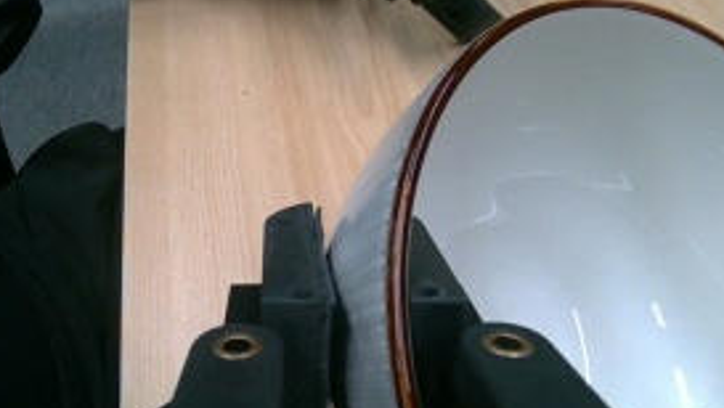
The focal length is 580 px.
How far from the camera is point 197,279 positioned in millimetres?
242

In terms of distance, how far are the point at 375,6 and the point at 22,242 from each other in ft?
0.79

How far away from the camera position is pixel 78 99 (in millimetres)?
1093

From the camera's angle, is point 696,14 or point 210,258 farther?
point 696,14

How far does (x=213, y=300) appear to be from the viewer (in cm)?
23.6

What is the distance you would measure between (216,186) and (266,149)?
3.2 centimetres

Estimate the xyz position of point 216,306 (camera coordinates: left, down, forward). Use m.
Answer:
(0.061, 0.043, 0.235)

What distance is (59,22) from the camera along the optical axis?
1.23 metres

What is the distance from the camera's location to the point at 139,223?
258 millimetres

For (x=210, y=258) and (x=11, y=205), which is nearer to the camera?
(x=210, y=258)

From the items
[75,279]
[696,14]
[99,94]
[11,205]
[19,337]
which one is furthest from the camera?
[99,94]

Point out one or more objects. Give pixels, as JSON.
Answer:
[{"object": "bowl", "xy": [637, 197]}]

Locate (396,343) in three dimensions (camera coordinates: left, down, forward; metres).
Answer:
(-0.004, 0.017, 0.070)

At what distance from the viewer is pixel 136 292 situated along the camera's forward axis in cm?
23.8

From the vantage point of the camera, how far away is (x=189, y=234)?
0.26 m

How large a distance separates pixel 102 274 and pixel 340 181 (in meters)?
0.14

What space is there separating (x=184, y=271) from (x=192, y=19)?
17.5 cm

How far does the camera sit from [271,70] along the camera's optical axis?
0.32 meters
